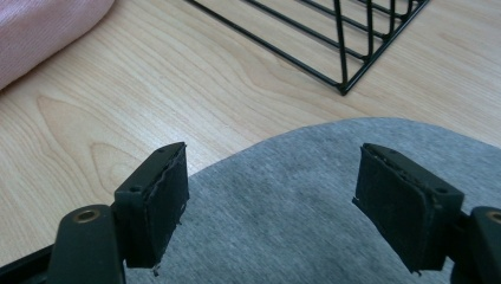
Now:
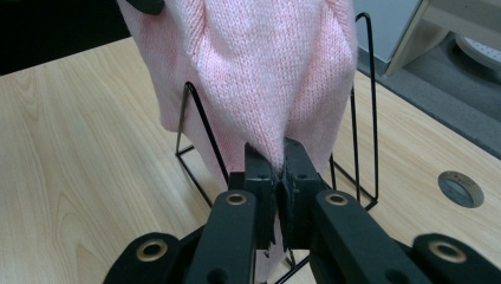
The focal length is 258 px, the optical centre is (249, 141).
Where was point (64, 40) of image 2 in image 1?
out of view
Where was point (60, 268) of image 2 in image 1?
[16, 125]
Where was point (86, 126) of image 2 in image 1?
out of view
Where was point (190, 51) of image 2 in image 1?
out of view
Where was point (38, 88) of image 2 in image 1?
out of view
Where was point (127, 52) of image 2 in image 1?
out of view
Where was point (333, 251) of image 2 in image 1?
on the gripper
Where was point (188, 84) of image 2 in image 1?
out of view
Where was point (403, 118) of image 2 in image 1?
out of view
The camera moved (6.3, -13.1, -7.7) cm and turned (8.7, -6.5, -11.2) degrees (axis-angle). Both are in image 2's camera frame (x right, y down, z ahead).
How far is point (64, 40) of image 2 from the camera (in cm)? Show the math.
Same point in image 1: out of view, so can't triangulate
Depth by eye ≈ 120.3 cm
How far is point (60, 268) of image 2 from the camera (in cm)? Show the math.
Same point in image 1: (16, 125)
Lens distortion: small
With the camera's turn undone = (16, 125) rotated by (-8.7, 6.5, 11.2) degrees = (69, 126)
Parallax in y = 126 - 268 = -142 px
Pixels from centre = 126 - 141 = -15 px
Depth = (focal length · move down - pixels from centre · move ahead) / parallax = (258 · (-13.1) - (-15) · (-7.7)) / (-142) = (-3379.8 - 115.5) / (-142) = -3495.3 / (-142) = 24.6 cm
